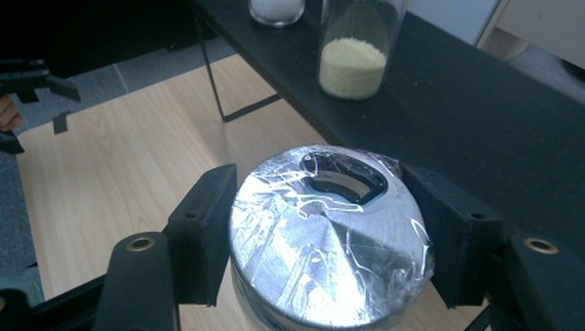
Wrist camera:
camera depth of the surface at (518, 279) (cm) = 6.0
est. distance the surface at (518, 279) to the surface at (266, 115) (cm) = 60.2
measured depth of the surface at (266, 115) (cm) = 63.9
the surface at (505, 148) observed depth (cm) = 25.5
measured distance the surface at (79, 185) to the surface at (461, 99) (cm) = 60.5
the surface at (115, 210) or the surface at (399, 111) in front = surface at (399, 111)
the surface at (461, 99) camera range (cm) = 29.1
